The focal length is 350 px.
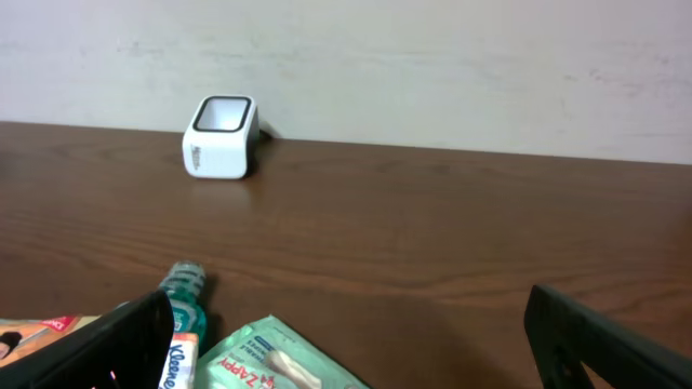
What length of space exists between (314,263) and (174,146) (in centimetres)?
38.0

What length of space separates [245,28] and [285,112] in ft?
0.462

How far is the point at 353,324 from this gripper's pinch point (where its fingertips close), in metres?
0.212

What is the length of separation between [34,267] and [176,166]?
0.225 meters

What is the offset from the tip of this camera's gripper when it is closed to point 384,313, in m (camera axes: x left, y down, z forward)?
(-0.036, 0.070, 0.208)

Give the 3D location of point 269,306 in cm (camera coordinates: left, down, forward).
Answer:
(6.4, 10.0, 30.7)

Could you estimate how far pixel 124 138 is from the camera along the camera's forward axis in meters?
0.616

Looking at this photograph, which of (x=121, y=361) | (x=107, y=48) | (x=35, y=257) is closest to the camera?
(x=121, y=361)

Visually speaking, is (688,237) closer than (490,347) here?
No

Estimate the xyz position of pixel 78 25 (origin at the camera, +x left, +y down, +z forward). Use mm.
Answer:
(427, -270, 560)

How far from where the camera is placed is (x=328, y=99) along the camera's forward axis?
1.883 feet

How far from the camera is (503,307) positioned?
1.020 ft

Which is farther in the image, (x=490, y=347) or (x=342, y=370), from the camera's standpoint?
(x=490, y=347)

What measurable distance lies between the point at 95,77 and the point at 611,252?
0.798 metres

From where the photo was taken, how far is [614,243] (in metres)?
0.391

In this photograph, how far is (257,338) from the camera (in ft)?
0.798

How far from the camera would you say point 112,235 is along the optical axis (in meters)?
0.386

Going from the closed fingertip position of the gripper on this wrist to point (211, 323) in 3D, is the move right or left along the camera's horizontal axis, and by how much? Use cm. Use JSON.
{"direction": "left", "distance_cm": 10.9}

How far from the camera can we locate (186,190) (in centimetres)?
46.9

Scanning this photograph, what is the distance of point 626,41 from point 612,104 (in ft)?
0.290

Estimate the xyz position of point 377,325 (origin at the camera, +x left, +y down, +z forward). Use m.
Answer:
(-0.029, 0.111, 0.292)

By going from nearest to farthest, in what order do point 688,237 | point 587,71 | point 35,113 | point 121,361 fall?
point 121,361
point 688,237
point 587,71
point 35,113

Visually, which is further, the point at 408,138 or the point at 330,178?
the point at 408,138

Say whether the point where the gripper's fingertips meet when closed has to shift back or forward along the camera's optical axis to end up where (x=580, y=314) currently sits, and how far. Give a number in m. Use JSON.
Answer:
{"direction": "back", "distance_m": 0.022}

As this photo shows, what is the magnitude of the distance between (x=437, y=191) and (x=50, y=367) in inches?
17.99

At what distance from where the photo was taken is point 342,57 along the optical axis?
53.9 cm

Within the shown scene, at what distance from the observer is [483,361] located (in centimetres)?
26.5
